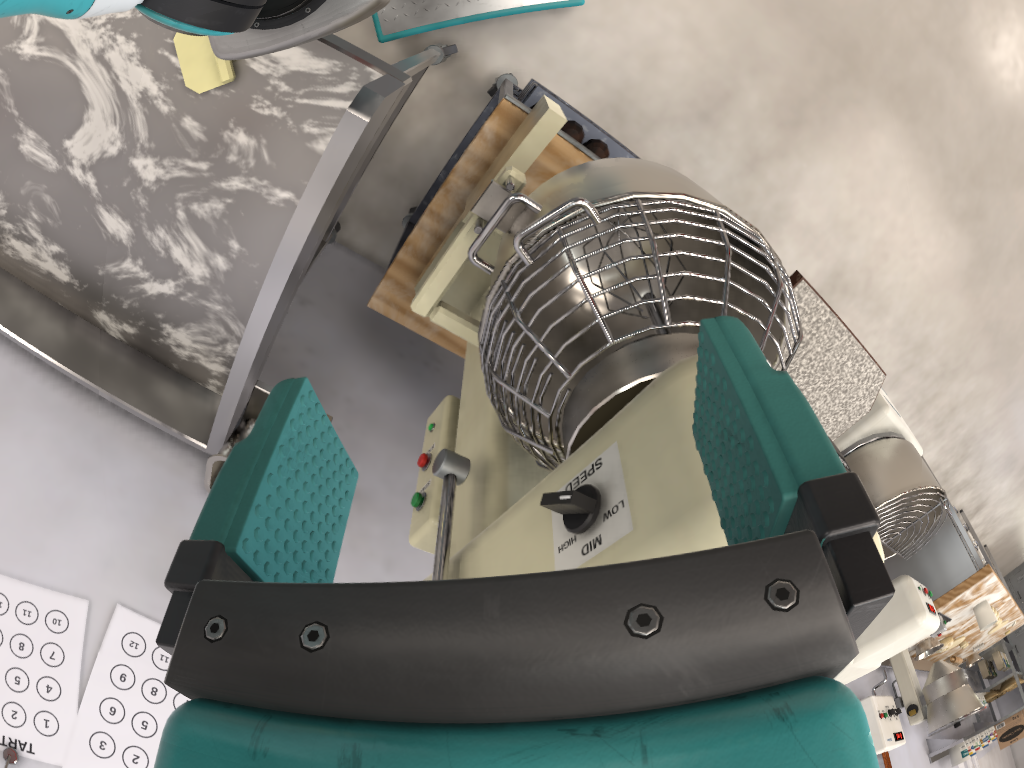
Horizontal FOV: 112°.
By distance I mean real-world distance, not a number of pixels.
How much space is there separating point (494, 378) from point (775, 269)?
0.330 metres

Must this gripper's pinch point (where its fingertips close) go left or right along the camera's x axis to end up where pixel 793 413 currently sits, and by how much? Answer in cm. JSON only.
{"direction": "right", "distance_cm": 5.2}

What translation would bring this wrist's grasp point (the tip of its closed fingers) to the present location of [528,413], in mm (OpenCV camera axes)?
(24, 36, 615)

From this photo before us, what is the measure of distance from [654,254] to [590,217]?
0.073m

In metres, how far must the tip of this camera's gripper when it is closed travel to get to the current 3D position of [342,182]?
0.638

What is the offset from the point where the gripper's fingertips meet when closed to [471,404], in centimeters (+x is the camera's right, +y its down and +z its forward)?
(-6.3, 2.7, 69.5)

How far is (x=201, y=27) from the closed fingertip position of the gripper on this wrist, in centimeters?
31.5

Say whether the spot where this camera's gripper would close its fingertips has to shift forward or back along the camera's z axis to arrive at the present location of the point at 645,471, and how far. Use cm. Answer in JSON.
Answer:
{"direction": "forward", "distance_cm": 22.6}

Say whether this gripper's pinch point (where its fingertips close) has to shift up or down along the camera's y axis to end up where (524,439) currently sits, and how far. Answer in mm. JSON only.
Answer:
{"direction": "down", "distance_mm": 57}

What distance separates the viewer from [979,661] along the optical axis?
3.146 metres

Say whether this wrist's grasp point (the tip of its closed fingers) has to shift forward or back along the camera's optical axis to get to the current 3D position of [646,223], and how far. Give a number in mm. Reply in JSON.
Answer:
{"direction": "forward", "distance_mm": 349}

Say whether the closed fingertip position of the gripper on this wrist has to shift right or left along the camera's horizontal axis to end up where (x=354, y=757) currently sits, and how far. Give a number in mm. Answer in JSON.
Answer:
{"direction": "left", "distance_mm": 17}

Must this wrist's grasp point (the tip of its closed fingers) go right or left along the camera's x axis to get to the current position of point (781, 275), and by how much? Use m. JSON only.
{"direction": "right", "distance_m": 0.294}

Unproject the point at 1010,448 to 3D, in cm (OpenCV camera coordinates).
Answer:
(348.2, 45.0, 247.8)

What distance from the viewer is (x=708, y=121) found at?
142.4cm

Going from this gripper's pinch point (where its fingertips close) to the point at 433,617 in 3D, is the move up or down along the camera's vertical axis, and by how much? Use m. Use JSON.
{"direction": "down", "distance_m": 0.024}

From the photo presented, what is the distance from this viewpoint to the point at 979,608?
1957 millimetres

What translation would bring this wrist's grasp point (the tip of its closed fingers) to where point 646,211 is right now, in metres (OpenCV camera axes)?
(0.134, -0.177, 0.359)

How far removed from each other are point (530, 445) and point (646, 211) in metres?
0.290

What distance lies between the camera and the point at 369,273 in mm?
1692
